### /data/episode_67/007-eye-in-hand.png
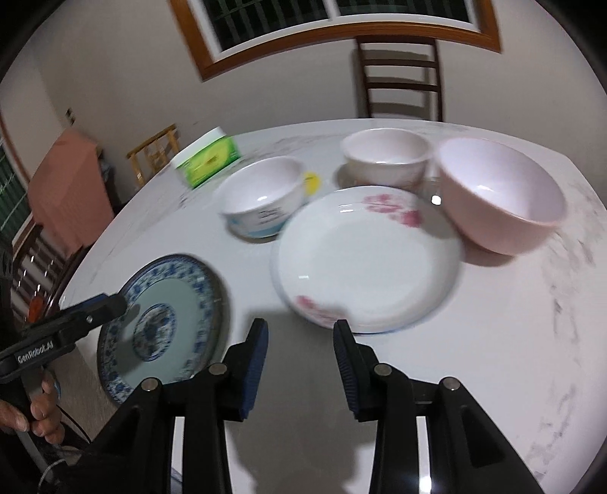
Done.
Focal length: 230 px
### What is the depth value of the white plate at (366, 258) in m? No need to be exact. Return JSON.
{"result_m": 0.22}

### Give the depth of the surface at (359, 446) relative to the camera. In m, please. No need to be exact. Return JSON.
{"result_m": 0.12}

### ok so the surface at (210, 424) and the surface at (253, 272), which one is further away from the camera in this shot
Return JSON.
{"result": "surface at (253, 272)"}

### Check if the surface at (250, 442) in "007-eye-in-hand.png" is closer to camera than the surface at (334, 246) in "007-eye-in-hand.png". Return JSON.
{"result": true}

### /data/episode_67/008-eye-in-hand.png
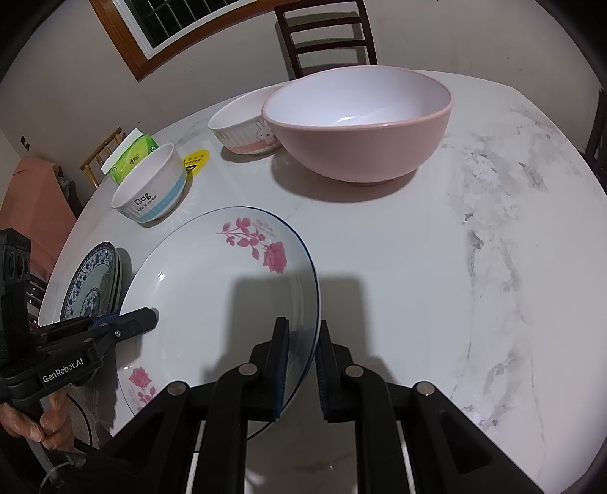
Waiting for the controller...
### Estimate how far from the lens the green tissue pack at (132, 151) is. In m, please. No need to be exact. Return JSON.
{"result_m": 0.39}

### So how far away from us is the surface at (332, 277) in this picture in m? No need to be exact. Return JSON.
{"result_m": 0.16}

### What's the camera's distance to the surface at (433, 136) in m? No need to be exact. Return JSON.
{"result_m": 0.11}

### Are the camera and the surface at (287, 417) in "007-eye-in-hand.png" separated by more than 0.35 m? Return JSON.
{"result": false}

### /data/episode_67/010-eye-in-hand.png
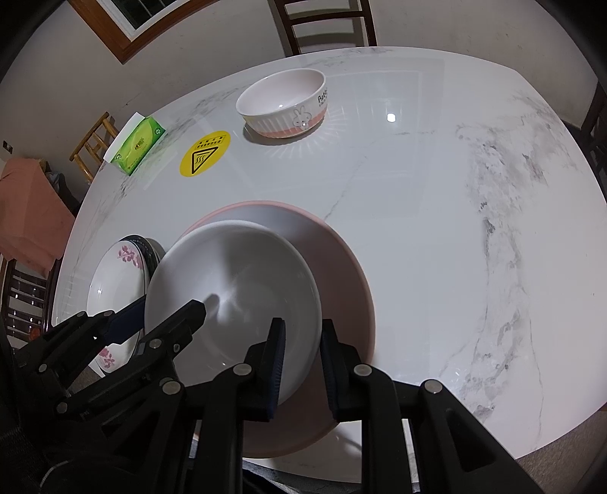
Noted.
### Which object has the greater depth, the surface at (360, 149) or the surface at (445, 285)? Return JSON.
{"result": "surface at (360, 149)"}

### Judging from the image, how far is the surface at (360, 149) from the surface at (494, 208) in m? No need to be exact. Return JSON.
{"result_m": 0.16}

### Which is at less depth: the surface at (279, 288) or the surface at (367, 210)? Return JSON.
{"result": "surface at (279, 288)"}

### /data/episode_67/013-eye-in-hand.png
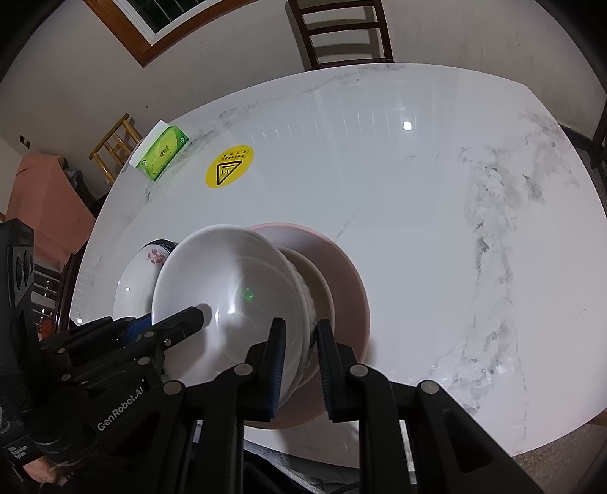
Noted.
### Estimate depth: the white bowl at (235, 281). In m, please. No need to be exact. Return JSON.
{"result_m": 0.17}

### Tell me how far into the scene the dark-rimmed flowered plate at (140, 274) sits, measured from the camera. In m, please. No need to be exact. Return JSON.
{"result_m": 0.31}

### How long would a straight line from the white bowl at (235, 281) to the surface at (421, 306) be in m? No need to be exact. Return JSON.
{"result_m": 0.17}

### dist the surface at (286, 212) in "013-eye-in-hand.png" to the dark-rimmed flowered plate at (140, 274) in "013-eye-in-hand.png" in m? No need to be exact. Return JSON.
{"result_m": 0.25}

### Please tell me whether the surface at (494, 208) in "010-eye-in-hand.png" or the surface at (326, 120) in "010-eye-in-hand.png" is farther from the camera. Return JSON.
{"result": "surface at (326, 120) in \"010-eye-in-hand.png\""}

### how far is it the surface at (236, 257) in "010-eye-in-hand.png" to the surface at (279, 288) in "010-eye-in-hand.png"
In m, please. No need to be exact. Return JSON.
{"result_m": 0.03}

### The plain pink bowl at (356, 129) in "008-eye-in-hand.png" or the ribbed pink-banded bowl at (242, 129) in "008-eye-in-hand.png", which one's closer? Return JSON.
{"result": "plain pink bowl"}

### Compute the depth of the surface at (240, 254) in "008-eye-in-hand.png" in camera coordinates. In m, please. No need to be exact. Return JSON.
{"result_m": 0.17}

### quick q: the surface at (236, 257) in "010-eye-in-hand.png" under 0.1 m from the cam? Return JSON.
{"result": false}

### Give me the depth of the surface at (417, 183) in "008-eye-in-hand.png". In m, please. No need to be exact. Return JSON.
{"result_m": 0.18}

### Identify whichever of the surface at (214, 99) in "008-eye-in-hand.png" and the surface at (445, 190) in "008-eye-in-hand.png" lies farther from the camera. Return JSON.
{"result": "surface at (214, 99) in \"008-eye-in-hand.png\""}

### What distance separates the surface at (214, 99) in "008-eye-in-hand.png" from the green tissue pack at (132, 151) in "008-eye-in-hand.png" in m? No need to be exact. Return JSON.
{"result_m": 0.81}

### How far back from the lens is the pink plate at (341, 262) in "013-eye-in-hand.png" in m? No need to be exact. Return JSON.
{"result_m": 0.15}

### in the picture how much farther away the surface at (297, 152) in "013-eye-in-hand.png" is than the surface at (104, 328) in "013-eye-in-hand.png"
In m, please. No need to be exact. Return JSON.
{"result_m": 0.20}

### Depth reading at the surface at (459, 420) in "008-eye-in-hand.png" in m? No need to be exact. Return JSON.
{"result_m": 0.05}

